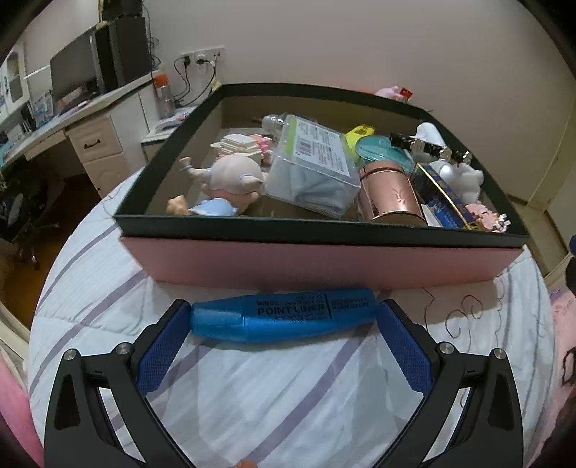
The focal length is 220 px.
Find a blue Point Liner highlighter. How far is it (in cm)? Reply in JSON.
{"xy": [284, 319], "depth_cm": 10.5}
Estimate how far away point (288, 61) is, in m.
0.88
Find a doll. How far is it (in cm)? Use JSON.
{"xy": [223, 184], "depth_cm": 13.0}
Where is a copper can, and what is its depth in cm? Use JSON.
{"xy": [391, 198], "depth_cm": 11.3}
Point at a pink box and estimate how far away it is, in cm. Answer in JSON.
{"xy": [324, 265], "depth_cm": 10.4}
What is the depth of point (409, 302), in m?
0.12
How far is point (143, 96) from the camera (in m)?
0.75
